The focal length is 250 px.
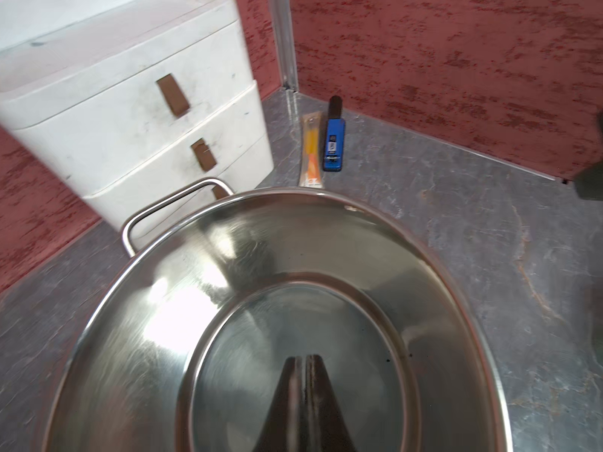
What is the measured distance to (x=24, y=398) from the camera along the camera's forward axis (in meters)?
0.31

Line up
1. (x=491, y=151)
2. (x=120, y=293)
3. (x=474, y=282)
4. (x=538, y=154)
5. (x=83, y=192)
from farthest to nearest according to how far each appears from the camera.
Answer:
(x=491, y=151) → (x=538, y=154) → (x=474, y=282) → (x=83, y=192) → (x=120, y=293)

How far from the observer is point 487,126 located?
49.9 cm

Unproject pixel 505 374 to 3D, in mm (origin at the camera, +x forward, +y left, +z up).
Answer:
(277, -225, -153)

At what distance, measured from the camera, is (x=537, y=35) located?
1.245 feet

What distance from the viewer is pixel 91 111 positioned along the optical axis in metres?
0.24

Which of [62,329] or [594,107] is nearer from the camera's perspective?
[62,329]

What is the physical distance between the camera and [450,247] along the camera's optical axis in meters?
0.37

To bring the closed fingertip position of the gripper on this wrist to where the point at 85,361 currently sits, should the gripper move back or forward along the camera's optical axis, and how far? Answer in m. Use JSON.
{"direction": "forward", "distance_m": 0.076}

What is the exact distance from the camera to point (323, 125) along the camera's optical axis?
0.55 meters

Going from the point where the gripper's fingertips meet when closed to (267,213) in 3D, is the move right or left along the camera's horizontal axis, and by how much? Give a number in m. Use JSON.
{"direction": "left", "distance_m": 0.035}

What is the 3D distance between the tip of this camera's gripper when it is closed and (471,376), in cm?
12.5

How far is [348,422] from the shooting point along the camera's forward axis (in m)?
0.26

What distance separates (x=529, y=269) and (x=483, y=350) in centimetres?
28.0

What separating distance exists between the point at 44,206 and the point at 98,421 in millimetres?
406

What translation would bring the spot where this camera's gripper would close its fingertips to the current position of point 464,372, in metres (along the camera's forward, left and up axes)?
(0.069, -0.105, -0.039)

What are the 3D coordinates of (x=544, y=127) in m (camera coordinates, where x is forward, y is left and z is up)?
(0.444, -0.430, 0.164)

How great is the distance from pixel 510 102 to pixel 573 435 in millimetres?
464

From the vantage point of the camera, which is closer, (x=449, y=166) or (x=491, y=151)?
(x=449, y=166)

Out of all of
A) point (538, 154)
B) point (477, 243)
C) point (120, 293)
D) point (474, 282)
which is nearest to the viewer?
point (120, 293)

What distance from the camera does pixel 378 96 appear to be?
60.1cm

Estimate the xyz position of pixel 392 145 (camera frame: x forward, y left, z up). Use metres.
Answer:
(0.505, -0.183, 0.151)

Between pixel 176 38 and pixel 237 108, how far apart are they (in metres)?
0.11

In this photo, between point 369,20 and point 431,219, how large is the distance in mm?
398

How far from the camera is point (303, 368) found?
0.29 m

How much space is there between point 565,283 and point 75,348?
515 mm
